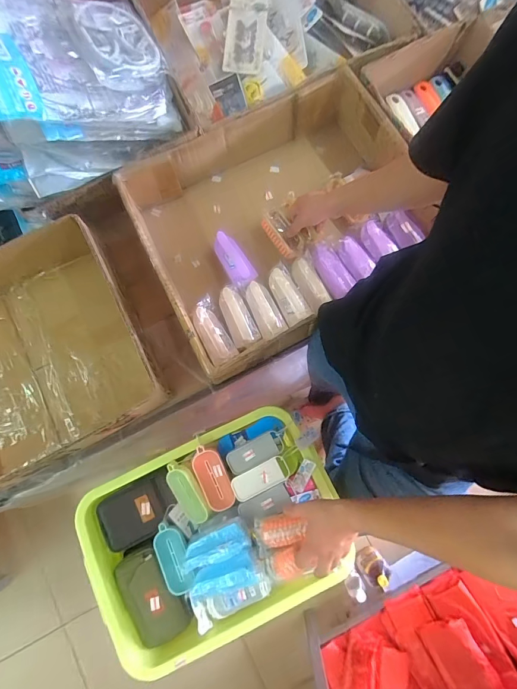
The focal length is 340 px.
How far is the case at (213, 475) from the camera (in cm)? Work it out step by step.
Edges: (198, 446), (226, 510)
Actual span ~ 14.5 cm
Span in pixels = sqrt((226 - 198)**2 + (510 - 446)**2) = 70 px
Depth = focal length * actual span / span in pixels = 340 * 14.5 / 70 = 70.4 cm
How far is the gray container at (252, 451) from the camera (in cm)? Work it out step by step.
Edges: (228, 466), (277, 441)
Actual span ~ 11.5 cm
Span in pixels = sqrt((277 - 228)**2 + (466 - 441)**2) = 55 px
Depth = focal length * actual span / span in pixels = 340 * 11.5 / 55 = 71.1 cm
